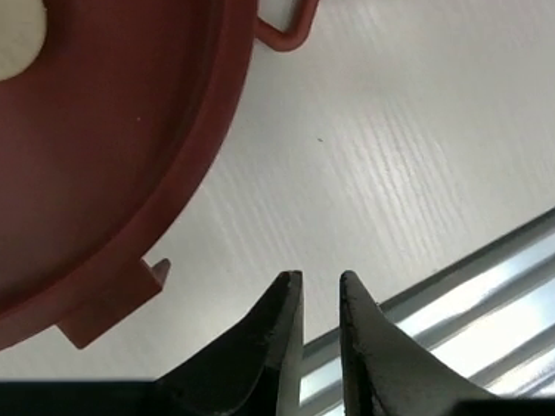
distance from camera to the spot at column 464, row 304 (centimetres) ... 23.4
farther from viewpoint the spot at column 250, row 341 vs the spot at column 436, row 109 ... spot at column 436, row 109
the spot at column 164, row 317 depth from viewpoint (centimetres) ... 21.1
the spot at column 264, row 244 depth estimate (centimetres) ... 21.4
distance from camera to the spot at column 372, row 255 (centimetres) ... 22.4
